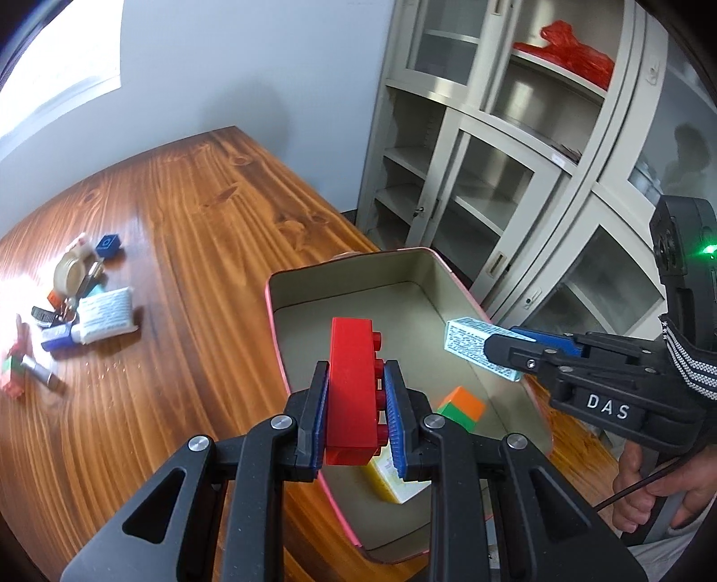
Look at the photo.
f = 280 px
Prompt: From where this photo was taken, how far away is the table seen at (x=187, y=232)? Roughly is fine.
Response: ~0.33 m.

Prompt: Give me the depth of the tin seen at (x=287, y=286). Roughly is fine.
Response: ~0.25 m.

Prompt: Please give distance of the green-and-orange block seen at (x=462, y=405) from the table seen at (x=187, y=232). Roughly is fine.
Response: ~0.40 m.

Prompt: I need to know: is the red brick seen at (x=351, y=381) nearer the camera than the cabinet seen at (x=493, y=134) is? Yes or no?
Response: Yes.

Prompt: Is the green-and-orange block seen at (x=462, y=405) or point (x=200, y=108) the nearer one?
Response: The green-and-orange block seen at (x=462, y=405).

